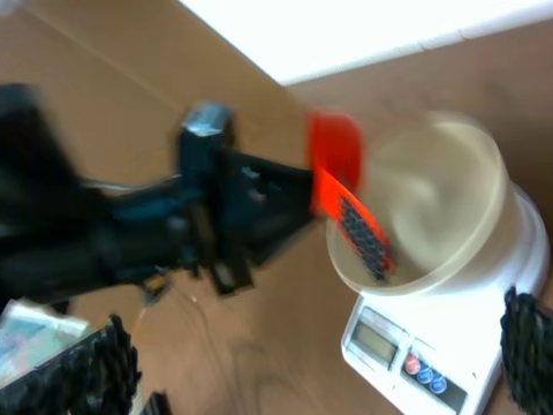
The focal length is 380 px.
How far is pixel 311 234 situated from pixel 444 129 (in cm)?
29.9

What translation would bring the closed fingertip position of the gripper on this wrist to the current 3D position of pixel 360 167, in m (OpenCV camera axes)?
(0.038, -0.056, 0.104)

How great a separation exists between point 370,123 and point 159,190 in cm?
46.1

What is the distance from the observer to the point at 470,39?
508mm

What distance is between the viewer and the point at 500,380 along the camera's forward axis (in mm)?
82

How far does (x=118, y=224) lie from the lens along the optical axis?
0.713 ft

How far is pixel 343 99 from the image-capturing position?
28.67 inches

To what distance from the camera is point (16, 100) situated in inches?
6.98

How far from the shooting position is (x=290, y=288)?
21.70 inches

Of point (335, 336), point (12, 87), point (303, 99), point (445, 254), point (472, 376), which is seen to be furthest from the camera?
point (303, 99)

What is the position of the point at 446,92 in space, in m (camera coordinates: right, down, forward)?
(0.234, -0.157, 0.495)

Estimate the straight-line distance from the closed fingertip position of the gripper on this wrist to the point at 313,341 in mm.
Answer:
391

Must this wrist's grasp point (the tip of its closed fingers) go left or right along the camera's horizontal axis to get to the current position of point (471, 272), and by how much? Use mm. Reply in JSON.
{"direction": "right", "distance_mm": 128}

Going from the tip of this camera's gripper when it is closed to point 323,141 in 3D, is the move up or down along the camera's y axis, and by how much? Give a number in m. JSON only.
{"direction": "up", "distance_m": 0.069}

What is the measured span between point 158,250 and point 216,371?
0.451 metres

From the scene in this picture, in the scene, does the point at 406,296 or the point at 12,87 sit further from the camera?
the point at 406,296

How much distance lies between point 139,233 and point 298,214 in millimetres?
92

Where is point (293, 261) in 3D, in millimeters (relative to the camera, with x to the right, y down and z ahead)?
(27, 84, 585)

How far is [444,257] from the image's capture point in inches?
13.15

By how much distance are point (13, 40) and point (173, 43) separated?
1.070ft

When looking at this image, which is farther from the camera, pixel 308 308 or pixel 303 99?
pixel 303 99

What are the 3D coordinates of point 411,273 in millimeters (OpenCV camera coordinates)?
(129, 63, 348)

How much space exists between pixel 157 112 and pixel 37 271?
0.809 metres

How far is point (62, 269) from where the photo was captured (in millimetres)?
213

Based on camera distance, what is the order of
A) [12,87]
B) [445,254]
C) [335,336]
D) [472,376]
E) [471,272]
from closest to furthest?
[12,87]
[471,272]
[472,376]
[445,254]
[335,336]

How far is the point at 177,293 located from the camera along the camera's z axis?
89.5cm
